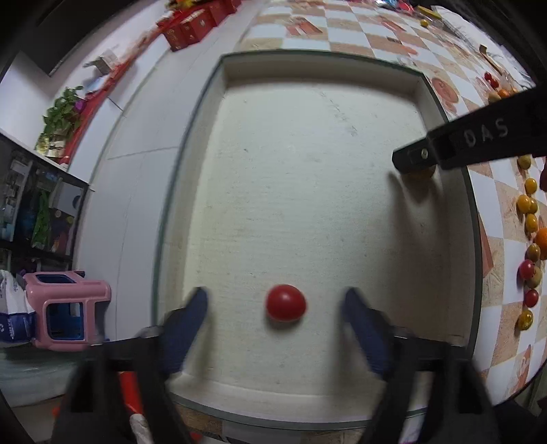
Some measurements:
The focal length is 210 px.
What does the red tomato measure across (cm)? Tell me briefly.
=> In reality, the red tomato is 2.4 centimetres wide.
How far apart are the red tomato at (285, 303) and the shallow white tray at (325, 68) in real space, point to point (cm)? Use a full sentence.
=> Taking depth into account, the red tomato and the shallow white tray are 21.8 centimetres apart.
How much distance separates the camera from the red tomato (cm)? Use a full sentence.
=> The distance from the camera to the red tomato is 11.3 centimetres.
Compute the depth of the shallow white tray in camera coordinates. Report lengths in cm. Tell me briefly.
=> The shallow white tray sits 16.3 centimetres from the camera.
